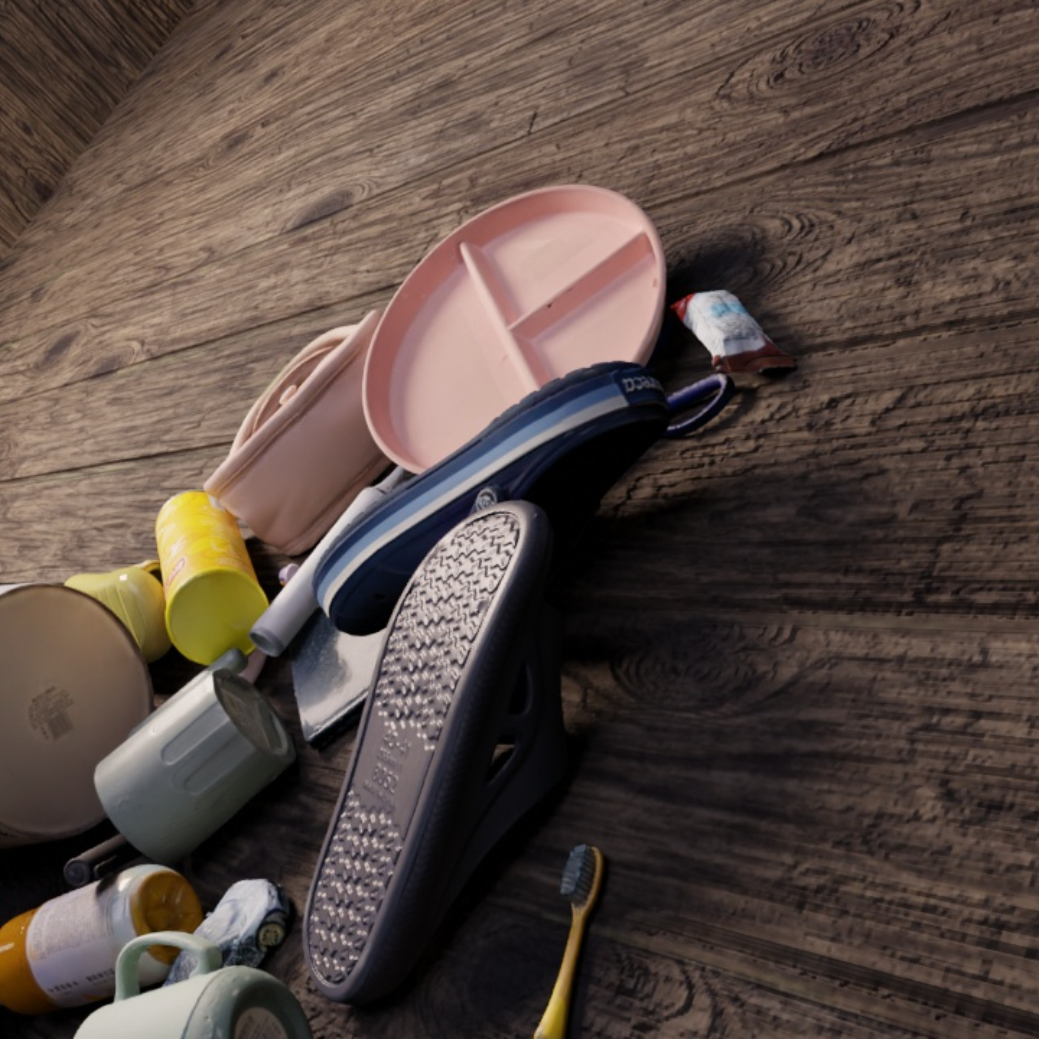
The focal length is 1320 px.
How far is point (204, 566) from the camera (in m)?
0.966
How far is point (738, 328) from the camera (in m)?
0.759
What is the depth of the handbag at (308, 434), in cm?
108.2
